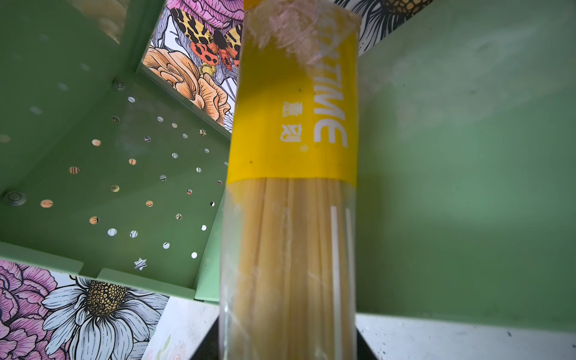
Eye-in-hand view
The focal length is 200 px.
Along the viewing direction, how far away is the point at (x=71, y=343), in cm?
It's roughly 47.1 cm from the lens.
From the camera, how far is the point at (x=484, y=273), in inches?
2.7 in from the camera.
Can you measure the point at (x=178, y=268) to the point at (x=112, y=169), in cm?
Straight line: 10.8 cm.
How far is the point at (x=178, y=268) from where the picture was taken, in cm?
About 20.3 cm.
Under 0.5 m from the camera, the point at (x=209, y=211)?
yes
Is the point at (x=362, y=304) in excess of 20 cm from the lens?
no
